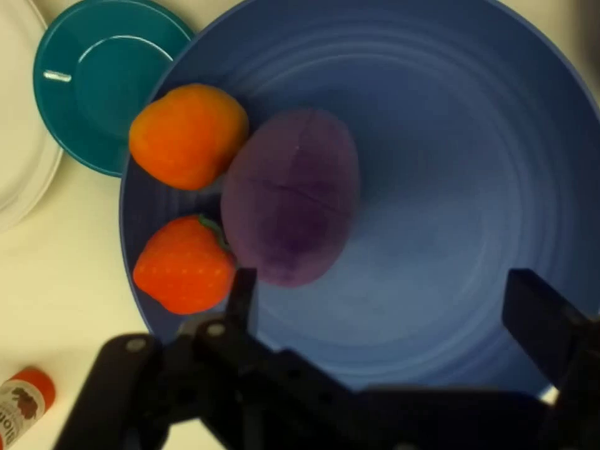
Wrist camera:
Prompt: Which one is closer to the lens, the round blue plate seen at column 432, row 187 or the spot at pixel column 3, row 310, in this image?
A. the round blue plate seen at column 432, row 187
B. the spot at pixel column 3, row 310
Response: A.

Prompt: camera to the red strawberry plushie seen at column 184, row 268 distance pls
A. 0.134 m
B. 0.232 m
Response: B.

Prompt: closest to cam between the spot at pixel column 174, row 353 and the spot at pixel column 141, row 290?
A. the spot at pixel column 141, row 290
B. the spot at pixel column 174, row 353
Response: B.

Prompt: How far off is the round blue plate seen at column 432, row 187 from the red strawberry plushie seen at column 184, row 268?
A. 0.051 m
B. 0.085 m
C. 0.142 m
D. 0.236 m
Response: C.

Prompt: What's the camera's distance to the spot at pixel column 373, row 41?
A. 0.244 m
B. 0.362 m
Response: A.

